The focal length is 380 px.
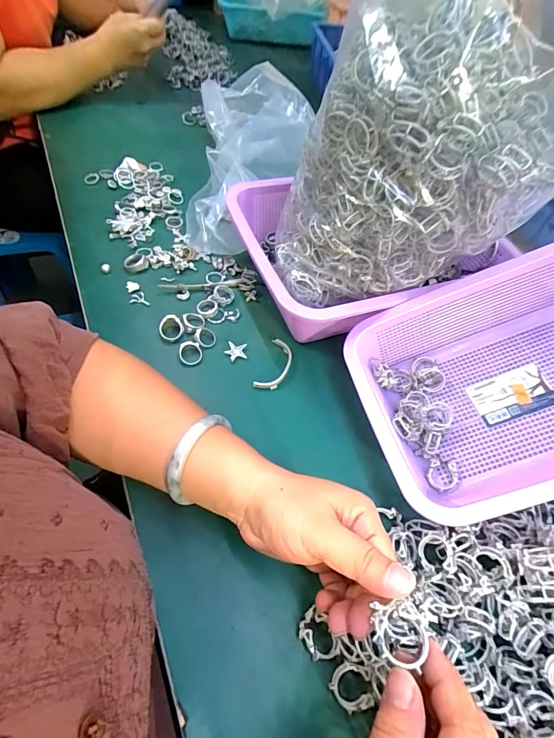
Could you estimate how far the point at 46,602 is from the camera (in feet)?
0.59

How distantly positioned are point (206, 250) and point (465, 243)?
0.959 ft

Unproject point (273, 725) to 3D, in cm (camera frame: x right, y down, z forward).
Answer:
(-0.2, 22.6, 24.0)

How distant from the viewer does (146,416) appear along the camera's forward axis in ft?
0.90

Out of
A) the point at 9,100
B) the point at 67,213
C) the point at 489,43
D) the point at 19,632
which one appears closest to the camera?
the point at 19,632

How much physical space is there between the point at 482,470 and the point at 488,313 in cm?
15.3

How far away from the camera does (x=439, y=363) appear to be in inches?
15.46

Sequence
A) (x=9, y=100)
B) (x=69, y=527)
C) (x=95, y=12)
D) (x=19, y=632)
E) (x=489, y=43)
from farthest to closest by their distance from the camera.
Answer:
1. (x=95, y=12)
2. (x=9, y=100)
3. (x=489, y=43)
4. (x=69, y=527)
5. (x=19, y=632)

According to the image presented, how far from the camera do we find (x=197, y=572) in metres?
0.28

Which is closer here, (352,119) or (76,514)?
(76,514)

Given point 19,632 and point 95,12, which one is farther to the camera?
point 95,12

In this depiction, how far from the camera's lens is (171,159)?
58.6 centimetres

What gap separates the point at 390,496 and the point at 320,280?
0.695ft

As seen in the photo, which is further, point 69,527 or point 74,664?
point 69,527

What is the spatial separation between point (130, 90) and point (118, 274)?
45.5 cm

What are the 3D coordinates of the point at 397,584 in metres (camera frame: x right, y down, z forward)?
(0.062, 0.111, 0.194)

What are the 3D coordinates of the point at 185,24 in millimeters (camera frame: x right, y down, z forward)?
(-195, -737, 809)

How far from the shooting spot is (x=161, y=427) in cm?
26.9

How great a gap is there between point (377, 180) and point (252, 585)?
0.32 m

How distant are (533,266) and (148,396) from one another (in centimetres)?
35.5

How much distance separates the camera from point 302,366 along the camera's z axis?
402 mm

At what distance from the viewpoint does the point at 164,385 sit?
0.29m

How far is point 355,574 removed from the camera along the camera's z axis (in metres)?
0.20
